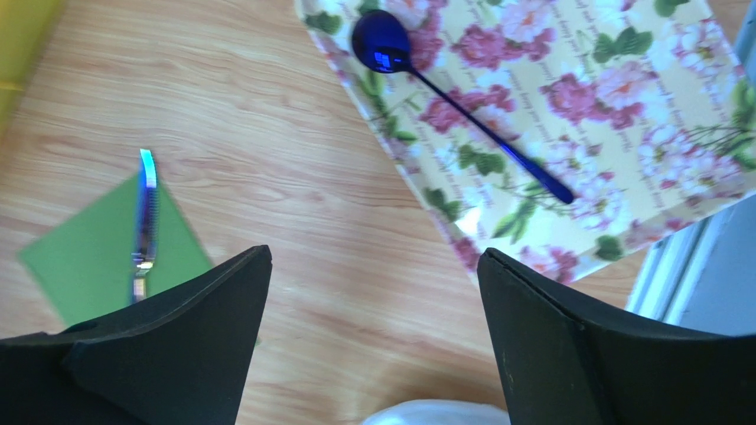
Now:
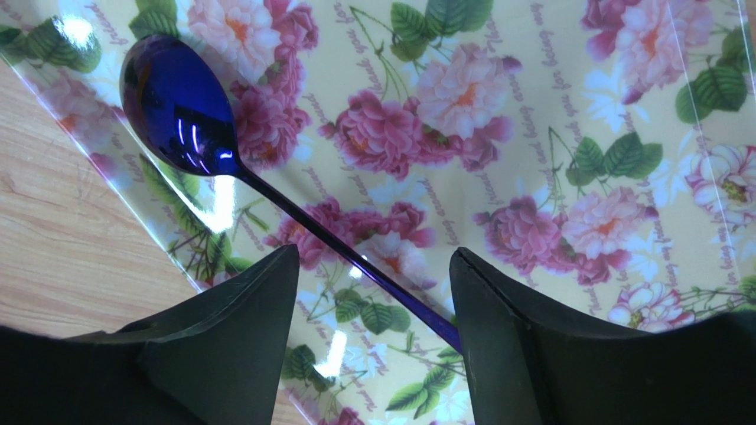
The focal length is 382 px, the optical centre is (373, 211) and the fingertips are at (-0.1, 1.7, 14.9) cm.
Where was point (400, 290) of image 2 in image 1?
[499, 142]
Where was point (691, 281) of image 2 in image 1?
[694, 121]
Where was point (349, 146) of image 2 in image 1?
[465, 55]
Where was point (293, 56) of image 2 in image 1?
[435, 11]
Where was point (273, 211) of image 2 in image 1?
[423, 98]
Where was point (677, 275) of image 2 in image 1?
[682, 117]
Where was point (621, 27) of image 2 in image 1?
out of view
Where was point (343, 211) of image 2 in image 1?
[462, 93]
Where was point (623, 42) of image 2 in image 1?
out of view
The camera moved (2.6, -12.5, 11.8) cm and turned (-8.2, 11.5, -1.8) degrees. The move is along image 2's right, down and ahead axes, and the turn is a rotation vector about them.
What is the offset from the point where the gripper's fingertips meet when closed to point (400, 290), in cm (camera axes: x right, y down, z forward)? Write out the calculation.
Same point in image 1: (499, 142)
Lens distortion: small
Corrected for the turn = (499, 142) rotated by (8.2, -11.5, 1.8) degrees = (424, 91)
Disparity in y = 91 - 290 = -199 px
Pixels from centre = 91 - 211 = -120 px
Depth = (focal length * move down - pixels from centre * move ahead) / disparity = (382 * (-12.5) - (-120) * 11.8) / (-199) = (-4775 - (-1416)) / (-199) = -3359 / (-199) = 16.9 cm
Right of the camera = (x - centre x) * depth / focal length = (400 - 373) * 16.9 / 382 = 1.2 cm
Down from the camera = (y - centre y) * depth / focal length = (290 - 211) * 16.9 / 382 = 3.5 cm
From the fingertips = (right, down, depth) - fingertips = (1.2, 3.5, 16.9) - (-0.1, 1.7, 14.9) = (1.3, 1.8, 2.0) cm
Between the fingers? no
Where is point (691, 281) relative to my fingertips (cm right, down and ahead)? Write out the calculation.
Same point in image 1: (694, 121)
Lens distortion: small
Corrected for the turn = (694, 121) rotated by (8.2, -11.5, 1.8) degrees = (593, 85)
Disparity in y = 85 - 281 = -196 px
Pixels from centre = 85 - 211 = -126 px
Depth = (focal length * move down - pixels from centre * move ahead) / disparity = (382 * (-12.5) - (-126) * 11.8) / (-196) = (-4775 - (-1486.8)) / (-196) = -3288.2 / (-196) = 16.8 cm
Right of the camera ≈ 14.2 cm
Down from the camera ≈ 3.1 cm
From the fingertips = (right, down, depth) - fingertips = (14.2, 3.1, 16.8) - (-0.1, 1.7, 14.9) = (14.3, 1.4, 1.9) cm
Between the fingers? no
